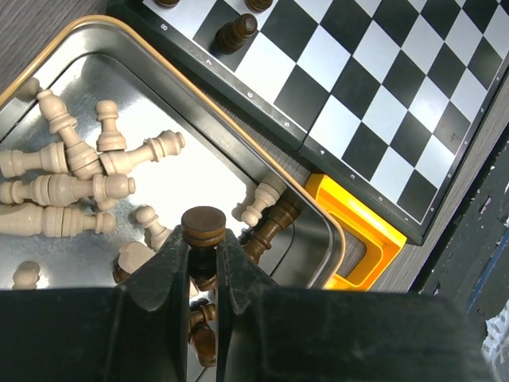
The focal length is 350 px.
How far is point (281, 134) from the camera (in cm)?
22.4
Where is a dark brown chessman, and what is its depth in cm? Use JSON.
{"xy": [203, 219], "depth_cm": 12.0}
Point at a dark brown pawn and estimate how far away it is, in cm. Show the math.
Location: (233, 35)
Opposite edges: (219, 45), (255, 19)
Span in the image = sqrt((255 - 219)**2 + (45 - 19)**2) = 44 px
Physical span ~ 2.6 cm
Depth = focal length * physical span / span in the image = 350 * 2.6 / 44 = 20.7 cm
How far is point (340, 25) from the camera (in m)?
0.231
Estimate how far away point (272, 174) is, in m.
0.199
